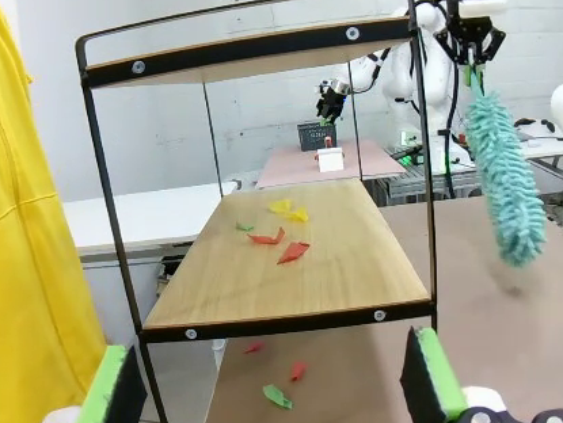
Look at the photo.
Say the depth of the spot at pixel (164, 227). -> Its depth is about 1.214 meters.
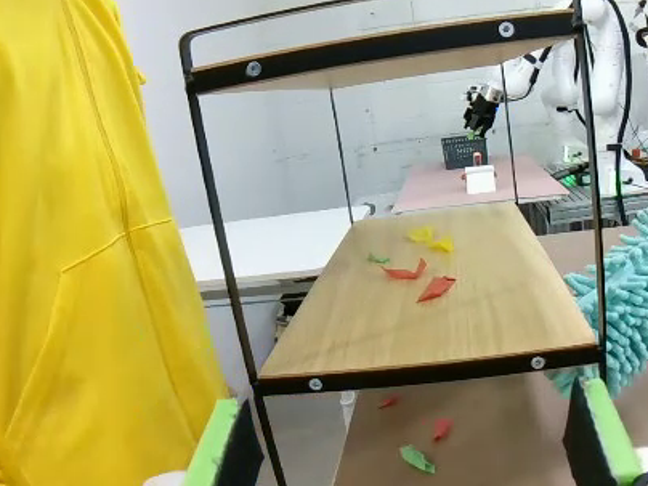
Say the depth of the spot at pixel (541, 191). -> Its depth is about 1.873 meters.
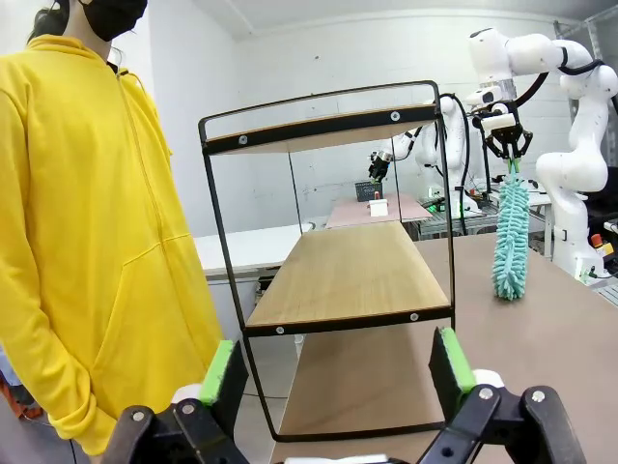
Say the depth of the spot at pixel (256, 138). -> Its depth is about 0.288 meters.
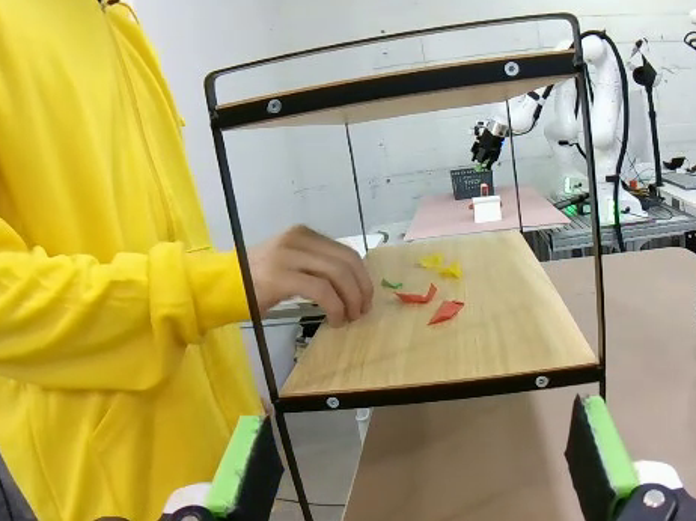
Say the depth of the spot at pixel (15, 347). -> Its depth is about 0.352 meters.
